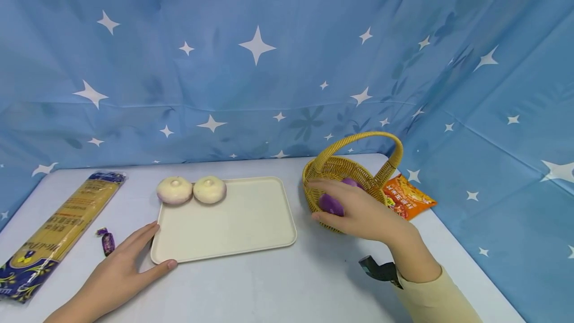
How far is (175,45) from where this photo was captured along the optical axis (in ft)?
1.227

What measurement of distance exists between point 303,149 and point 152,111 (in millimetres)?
409

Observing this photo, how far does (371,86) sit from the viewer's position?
20.60 inches

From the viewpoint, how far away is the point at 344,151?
0.734 meters

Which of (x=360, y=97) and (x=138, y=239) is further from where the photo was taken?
(x=360, y=97)

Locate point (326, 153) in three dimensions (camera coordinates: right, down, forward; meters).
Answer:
(0.084, -0.018, 0.413)

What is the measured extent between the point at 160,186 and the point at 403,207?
2.006 feet

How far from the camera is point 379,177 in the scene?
544 millimetres

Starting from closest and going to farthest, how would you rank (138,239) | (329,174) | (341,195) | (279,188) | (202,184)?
(341,195) < (138,239) < (202,184) < (279,188) < (329,174)

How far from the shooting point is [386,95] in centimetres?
56.2

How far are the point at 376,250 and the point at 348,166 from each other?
0.835 feet

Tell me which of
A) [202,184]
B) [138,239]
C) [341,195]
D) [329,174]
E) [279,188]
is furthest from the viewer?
[329,174]

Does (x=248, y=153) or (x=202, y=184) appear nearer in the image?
(x=202, y=184)

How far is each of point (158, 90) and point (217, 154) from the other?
0.774 ft

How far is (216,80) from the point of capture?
0.415 meters

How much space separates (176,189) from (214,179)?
0.280ft

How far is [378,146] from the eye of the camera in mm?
734

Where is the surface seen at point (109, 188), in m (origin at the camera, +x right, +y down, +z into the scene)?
(-0.416, 0.073, 0.506)

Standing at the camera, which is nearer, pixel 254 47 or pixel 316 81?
pixel 254 47

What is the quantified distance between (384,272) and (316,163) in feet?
0.799

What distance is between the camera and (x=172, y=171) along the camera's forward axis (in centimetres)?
60.3

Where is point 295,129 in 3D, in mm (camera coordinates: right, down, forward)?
(34, -97, 576)

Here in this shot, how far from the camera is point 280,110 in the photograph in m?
0.496
